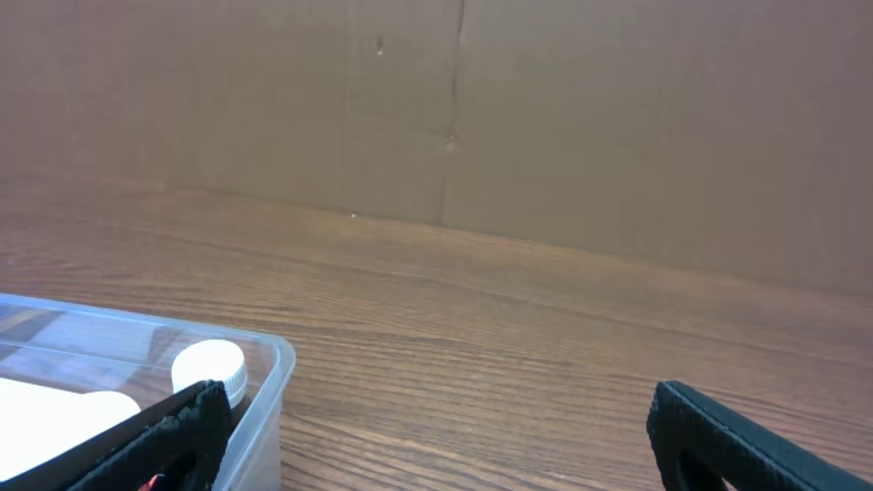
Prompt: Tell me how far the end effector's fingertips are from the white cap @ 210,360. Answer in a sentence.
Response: The distance from the fingertips to the white cap @ 210,360 is 14.8 centimeters.

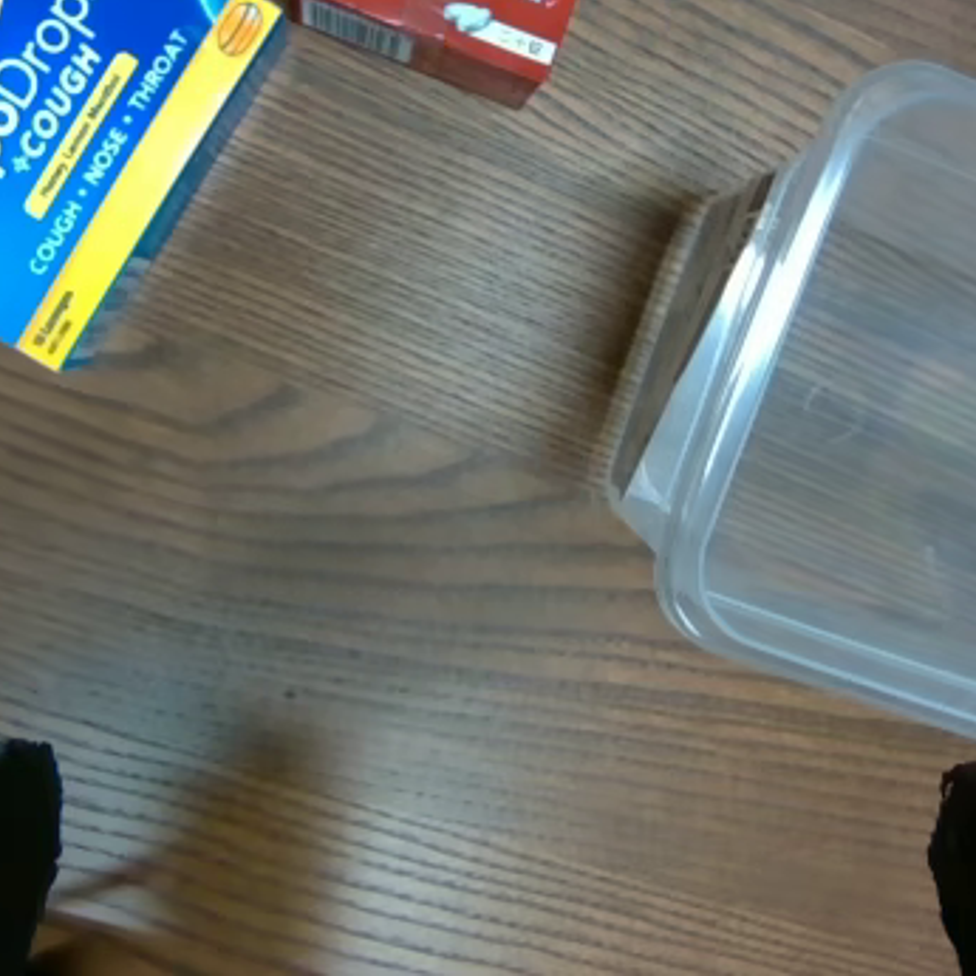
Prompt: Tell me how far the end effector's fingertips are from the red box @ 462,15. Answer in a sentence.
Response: The distance from the fingertips to the red box @ 462,15 is 21.0 centimeters.

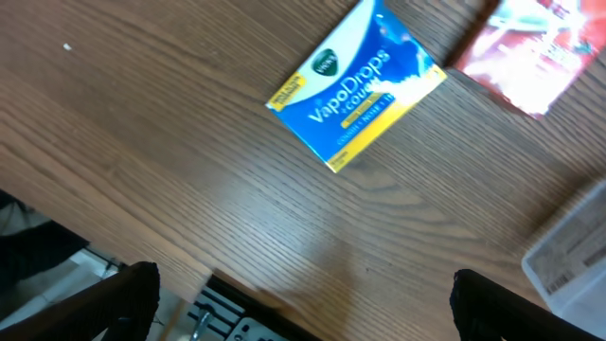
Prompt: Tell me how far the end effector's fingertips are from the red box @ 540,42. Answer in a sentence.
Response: The distance from the fingertips to the red box @ 540,42 is 22.3 centimeters.

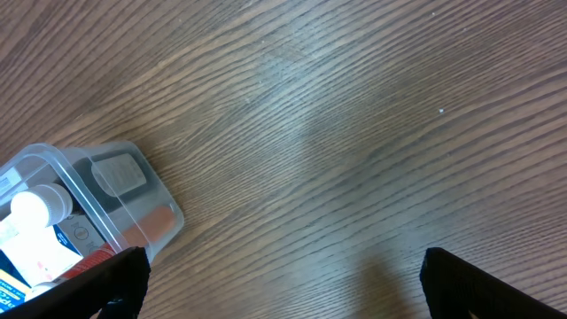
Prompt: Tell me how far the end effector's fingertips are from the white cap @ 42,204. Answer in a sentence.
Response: The distance from the fingertips to the white cap @ 42,204 is 19.3 centimeters.

